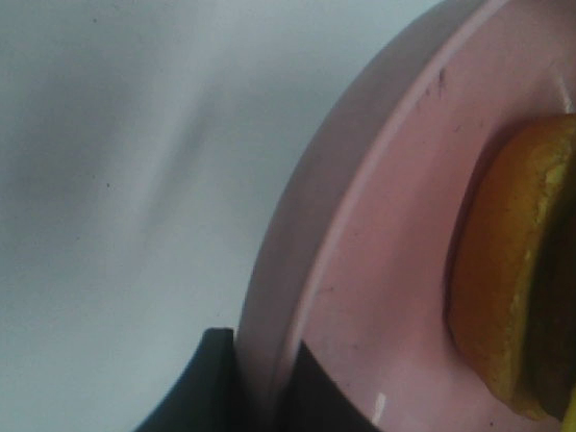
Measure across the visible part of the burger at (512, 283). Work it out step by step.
Actual span ~ 7.7 cm
Endpoints: (512, 136), (512, 409)
Apparent span = 409 - 136 = 273 px
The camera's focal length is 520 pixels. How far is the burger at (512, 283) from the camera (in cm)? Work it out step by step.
Distance = focal length * actual span / apparent span = 520 * 7.7 / 273 = 14.7 cm
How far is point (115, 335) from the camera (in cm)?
24.1
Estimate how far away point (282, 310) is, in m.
0.086
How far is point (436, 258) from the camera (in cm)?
14.9
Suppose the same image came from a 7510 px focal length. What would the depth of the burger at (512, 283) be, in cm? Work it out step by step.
Distance = focal length * actual span / apparent span = 7510 * 7.7 / 273 = 211.8 cm
